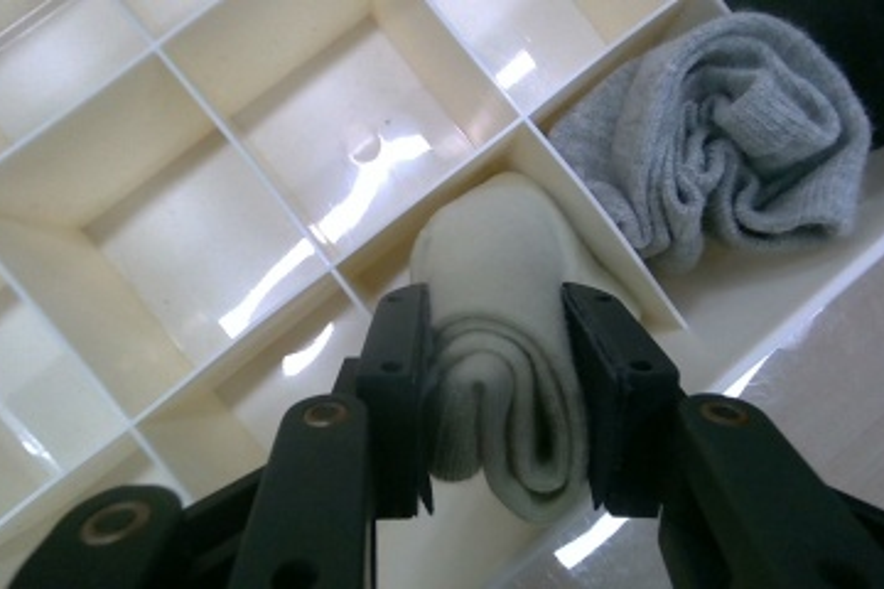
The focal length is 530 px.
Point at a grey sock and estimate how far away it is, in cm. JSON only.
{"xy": [713, 141], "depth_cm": 11.8}
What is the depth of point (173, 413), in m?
0.133
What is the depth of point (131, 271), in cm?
16.3
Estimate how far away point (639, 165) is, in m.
0.119
